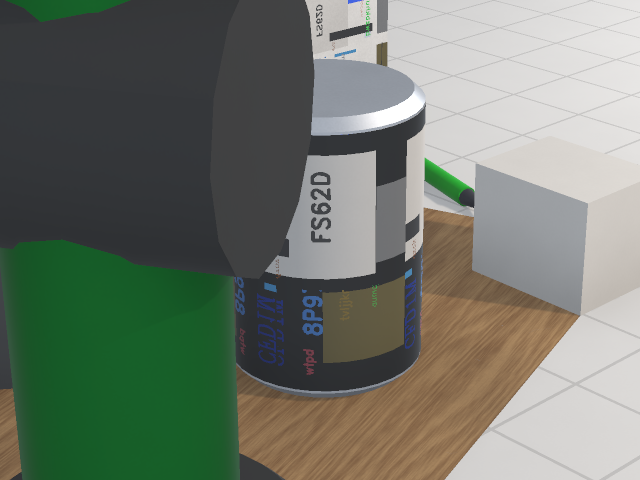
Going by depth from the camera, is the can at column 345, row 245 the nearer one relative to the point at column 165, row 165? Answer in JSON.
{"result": false}
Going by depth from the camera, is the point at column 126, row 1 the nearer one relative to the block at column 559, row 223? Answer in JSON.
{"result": true}
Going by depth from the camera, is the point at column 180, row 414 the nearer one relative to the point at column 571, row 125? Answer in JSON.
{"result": true}
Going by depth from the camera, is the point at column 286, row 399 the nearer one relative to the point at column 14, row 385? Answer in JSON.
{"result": false}
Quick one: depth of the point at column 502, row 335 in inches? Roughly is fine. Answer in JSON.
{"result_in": 24}
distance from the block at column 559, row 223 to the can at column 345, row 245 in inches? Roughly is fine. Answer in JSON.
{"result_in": 5}
